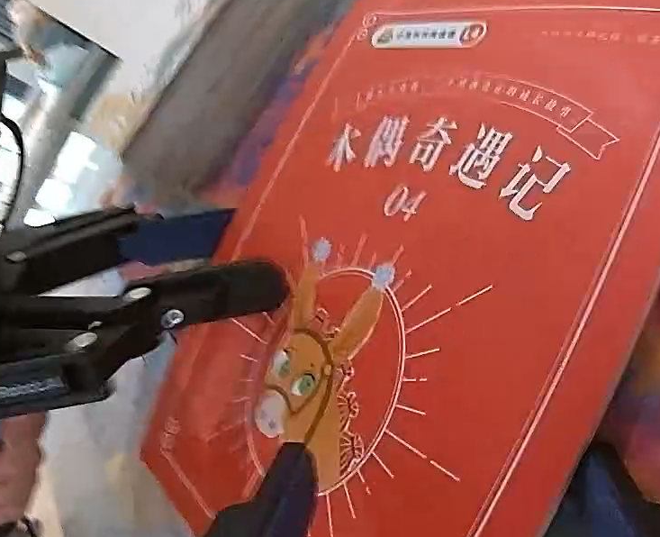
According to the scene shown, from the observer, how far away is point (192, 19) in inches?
8.93

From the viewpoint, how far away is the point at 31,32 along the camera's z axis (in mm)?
1601

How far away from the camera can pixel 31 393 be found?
0.139 metres

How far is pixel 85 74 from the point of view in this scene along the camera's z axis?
1504 mm

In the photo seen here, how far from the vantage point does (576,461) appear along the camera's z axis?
0.299 feet

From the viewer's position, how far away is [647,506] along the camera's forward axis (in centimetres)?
7.4

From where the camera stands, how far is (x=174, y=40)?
23.1 centimetres

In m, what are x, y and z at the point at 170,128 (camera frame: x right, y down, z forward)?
(-0.071, -0.061, 0.231)

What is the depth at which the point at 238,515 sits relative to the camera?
0.089 metres

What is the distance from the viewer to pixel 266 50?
0.231m
